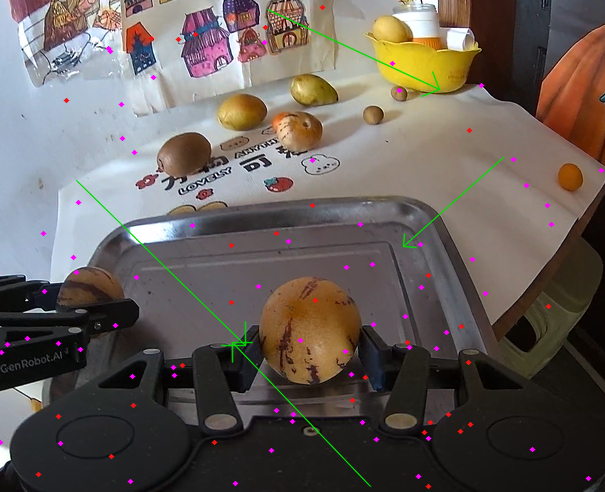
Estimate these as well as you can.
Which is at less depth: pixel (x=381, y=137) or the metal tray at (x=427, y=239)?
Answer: the metal tray at (x=427, y=239)
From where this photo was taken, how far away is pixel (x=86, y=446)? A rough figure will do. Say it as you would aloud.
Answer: four centimetres
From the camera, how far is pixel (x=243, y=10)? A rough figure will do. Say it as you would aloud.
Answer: thirty-seven centimetres
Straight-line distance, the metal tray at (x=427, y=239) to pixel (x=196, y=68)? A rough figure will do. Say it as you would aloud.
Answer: forty-two centimetres
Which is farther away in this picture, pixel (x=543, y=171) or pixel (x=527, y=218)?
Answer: pixel (x=543, y=171)
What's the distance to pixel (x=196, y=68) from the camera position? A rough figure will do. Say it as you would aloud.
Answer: forty-one centimetres
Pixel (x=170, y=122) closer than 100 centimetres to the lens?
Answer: yes
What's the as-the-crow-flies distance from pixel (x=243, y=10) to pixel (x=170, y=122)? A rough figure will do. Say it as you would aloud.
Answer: twenty-two centimetres
